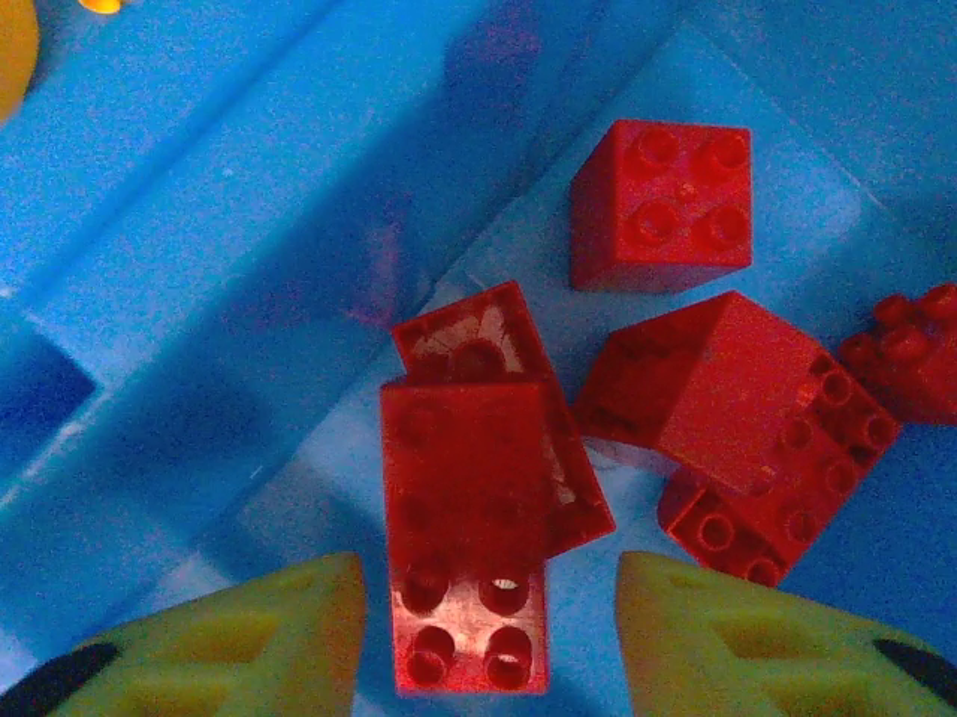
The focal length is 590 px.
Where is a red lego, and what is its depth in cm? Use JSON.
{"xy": [663, 190], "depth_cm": 13.0}
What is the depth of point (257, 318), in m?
0.064
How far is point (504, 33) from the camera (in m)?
0.064
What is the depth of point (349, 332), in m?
0.109
